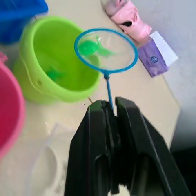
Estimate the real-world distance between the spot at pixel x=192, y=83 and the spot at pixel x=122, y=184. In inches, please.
I'd say 24.8 inches.

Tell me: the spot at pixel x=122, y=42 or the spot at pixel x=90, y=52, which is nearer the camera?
That would be the spot at pixel x=90, y=52.

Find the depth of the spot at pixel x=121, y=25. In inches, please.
18.6 inches or so.

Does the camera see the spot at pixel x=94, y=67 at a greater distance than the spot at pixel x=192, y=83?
no

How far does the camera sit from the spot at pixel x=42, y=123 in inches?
Close to 9.5 inches.

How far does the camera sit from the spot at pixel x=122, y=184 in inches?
It's about 2.7 inches away.

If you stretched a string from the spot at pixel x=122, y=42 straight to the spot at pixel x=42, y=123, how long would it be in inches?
Around 6.4 inches.

